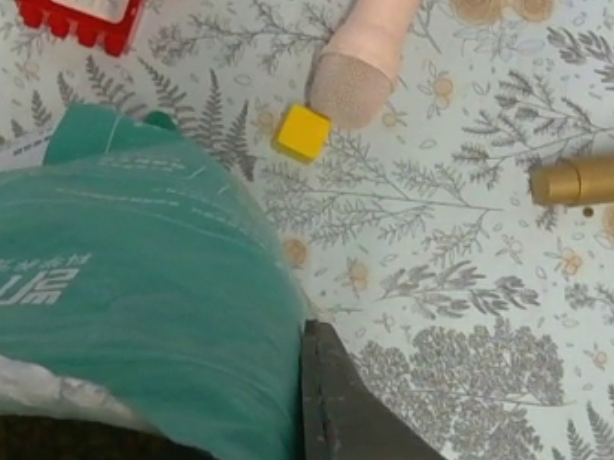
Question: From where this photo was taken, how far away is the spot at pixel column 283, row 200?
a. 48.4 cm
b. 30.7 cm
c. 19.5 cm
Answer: a. 48.4 cm

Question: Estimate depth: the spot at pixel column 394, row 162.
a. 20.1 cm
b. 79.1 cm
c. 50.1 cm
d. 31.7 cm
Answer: c. 50.1 cm

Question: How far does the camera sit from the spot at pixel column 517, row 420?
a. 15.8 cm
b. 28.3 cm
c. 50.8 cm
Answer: c. 50.8 cm

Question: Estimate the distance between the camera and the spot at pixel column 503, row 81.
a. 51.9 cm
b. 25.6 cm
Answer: a. 51.9 cm

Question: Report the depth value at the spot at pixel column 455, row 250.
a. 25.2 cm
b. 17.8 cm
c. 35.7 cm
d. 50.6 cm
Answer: d. 50.6 cm

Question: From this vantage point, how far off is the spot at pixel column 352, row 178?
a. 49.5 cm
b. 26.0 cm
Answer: a. 49.5 cm

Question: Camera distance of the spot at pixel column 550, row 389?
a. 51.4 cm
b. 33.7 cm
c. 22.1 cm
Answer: a. 51.4 cm

